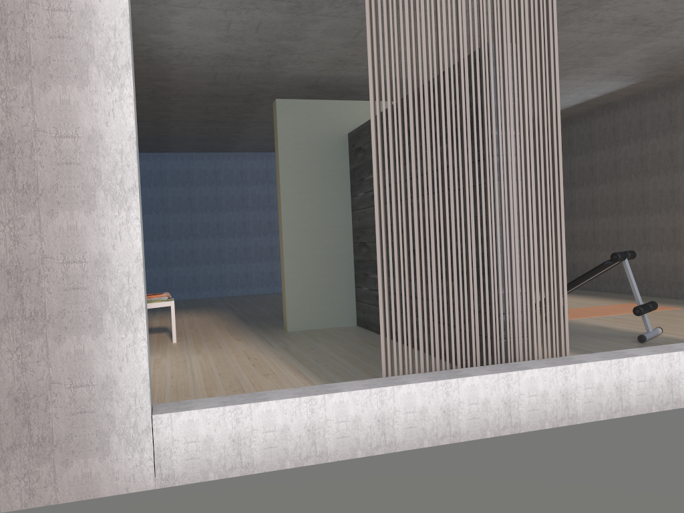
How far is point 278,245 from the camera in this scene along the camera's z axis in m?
11.7

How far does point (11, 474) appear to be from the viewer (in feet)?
7.60

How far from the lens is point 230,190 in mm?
11434

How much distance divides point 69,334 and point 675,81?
306 inches

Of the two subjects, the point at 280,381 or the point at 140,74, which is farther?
the point at 140,74

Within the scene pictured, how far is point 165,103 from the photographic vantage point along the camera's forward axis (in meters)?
7.38

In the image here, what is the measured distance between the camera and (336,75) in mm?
6493

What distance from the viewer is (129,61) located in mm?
2421

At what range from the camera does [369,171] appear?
19.6 ft

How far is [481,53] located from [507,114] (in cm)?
35

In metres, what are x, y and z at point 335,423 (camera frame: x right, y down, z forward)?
(-0.03, 0.76, 2.69)

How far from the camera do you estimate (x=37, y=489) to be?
234cm

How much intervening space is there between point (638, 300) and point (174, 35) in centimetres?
456

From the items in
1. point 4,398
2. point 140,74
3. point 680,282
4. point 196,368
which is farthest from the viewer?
point 680,282

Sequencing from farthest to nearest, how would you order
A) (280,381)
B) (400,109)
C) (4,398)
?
(280,381) > (400,109) > (4,398)

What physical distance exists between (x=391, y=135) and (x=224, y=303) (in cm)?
748

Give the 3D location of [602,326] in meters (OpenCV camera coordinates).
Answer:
(2.55, 0.68, 5.80)

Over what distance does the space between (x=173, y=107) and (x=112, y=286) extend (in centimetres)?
571

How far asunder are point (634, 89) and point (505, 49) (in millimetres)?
5603

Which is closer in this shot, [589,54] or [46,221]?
[46,221]

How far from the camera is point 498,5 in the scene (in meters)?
3.13

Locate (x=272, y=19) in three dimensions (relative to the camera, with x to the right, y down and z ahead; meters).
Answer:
(-0.56, -1.91, 4.79)
